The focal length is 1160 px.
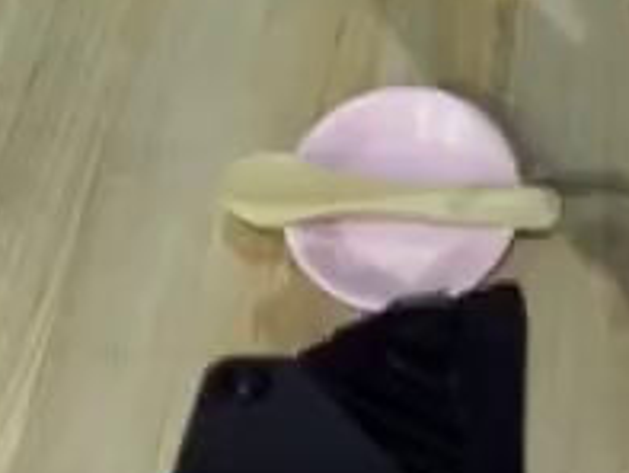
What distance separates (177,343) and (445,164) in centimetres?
10.6

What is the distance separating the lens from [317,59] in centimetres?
42.2

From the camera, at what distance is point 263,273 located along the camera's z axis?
0.397 metres

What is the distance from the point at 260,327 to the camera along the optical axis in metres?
0.391

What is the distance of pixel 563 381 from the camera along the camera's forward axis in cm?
36.2

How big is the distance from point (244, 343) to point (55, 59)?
13.3 cm

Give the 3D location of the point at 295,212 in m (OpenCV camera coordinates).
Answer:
(-0.005, -0.008, 0.383)

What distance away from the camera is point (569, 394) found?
36.0 centimetres

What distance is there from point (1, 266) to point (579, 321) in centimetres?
19.6

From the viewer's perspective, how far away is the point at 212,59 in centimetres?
43.1

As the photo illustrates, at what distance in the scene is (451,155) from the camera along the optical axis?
1.277 feet

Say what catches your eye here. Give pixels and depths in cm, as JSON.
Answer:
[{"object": "pink plate", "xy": [407, 158], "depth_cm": 39.3}]

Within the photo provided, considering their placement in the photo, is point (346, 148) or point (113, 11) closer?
point (346, 148)

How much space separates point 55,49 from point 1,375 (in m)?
0.121

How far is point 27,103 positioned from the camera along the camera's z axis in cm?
44.1

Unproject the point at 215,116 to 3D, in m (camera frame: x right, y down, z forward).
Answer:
(-0.033, -0.042, 0.423)

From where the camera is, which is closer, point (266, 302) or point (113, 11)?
point (266, 302)
